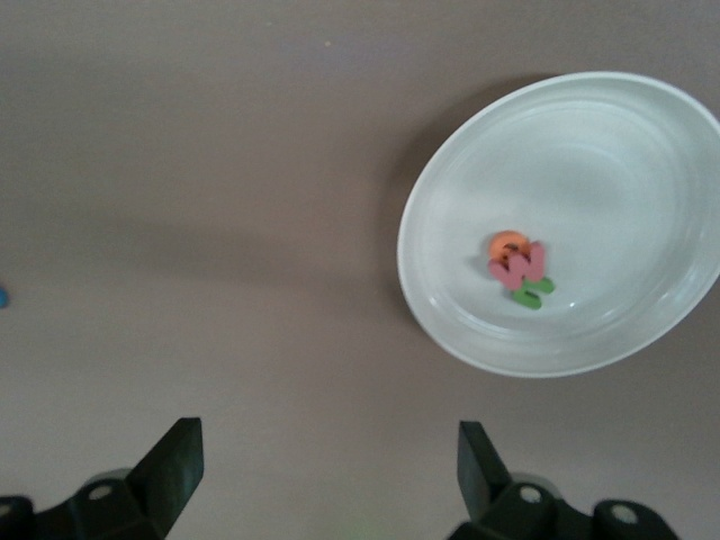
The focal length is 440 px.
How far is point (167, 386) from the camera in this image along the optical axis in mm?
367

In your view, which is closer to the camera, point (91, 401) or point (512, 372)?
point (512, 372)

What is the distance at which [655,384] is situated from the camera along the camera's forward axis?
1.102ft

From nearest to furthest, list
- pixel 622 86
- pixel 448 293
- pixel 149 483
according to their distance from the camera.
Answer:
pixel 149 483 → pixel 622 86 → pixel 448 293

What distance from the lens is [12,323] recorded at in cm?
34.4

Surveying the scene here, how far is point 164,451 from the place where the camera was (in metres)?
0.125

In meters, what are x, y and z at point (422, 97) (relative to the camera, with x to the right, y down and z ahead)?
(0.034, -0.100, 0.250)

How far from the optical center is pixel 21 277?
1.059ft

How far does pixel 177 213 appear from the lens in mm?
291

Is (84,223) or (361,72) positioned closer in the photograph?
(361,72)

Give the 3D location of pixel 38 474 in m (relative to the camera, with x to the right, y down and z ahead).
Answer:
(-0.325, 0.203, 0.433)

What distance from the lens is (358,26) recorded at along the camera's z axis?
23.5cm

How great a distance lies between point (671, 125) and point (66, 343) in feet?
1.467

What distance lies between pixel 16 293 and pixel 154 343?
108 mm

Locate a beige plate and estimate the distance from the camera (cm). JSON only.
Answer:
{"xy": [585, 135], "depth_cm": 24.9}

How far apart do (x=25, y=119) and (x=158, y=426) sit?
267 millimetres

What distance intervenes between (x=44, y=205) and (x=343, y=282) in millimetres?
211

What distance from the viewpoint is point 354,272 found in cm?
30.6
